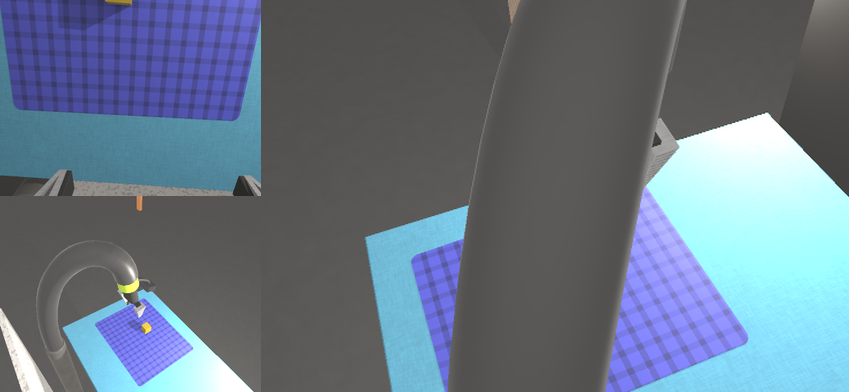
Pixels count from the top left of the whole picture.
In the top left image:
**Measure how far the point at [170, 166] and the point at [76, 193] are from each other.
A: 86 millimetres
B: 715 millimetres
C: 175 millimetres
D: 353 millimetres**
D

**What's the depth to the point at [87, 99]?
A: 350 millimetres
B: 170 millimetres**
A

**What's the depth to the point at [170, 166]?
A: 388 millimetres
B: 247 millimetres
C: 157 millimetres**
A

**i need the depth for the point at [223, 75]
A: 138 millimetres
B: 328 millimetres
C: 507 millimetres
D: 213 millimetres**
B

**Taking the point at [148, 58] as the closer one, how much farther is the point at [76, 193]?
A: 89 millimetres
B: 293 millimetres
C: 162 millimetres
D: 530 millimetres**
B

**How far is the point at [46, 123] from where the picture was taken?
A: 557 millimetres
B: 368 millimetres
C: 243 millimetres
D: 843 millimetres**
B

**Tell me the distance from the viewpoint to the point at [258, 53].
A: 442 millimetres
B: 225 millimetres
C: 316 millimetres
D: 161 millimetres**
C

